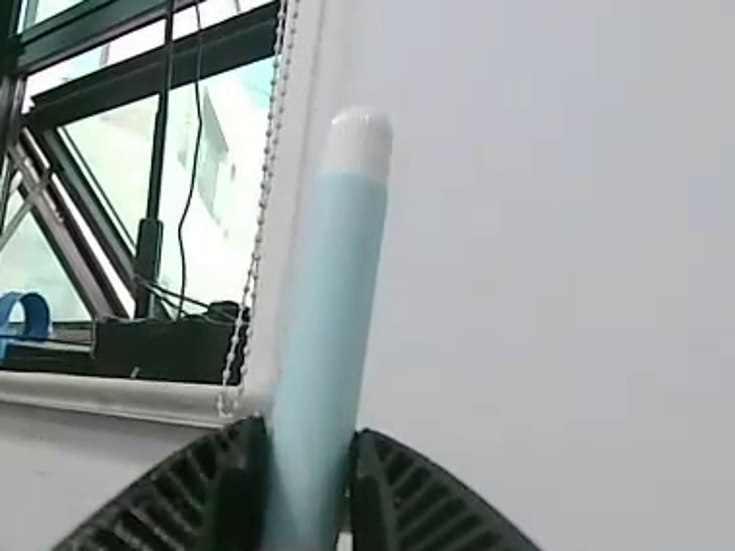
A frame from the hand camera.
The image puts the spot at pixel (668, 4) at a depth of 0.468 m.
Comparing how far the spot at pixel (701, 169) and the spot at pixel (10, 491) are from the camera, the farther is the spot at pixel (10, 491).
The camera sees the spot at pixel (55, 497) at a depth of 0.799 m.
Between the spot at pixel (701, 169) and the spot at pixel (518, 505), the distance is 0.206 m.
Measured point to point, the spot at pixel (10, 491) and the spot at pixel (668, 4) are 0.727 m apart.
